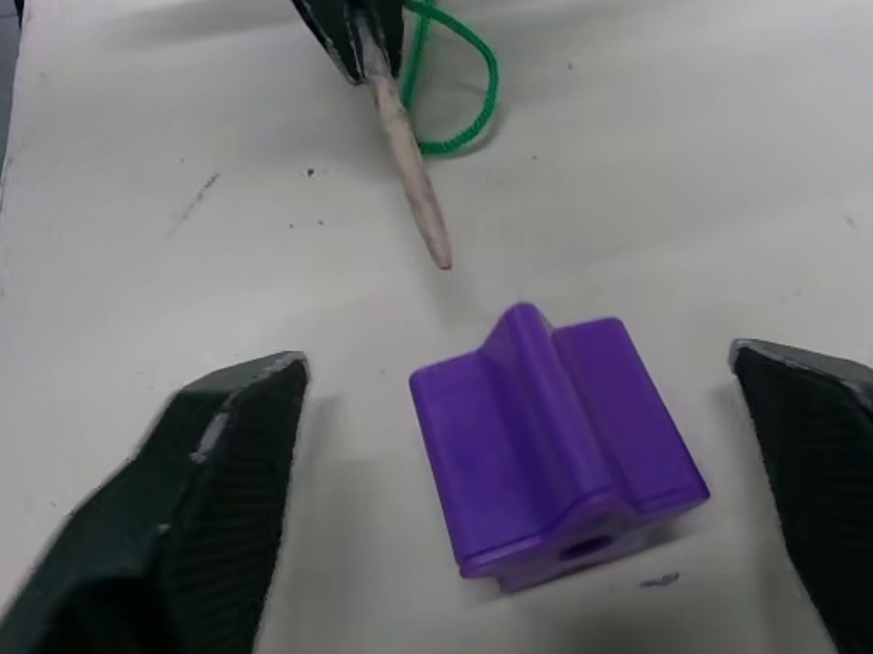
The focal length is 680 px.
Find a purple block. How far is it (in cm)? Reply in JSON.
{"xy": [557, 452], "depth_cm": 7.7}
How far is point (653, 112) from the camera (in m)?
0.148
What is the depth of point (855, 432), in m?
0.071
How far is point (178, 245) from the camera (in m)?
0.133
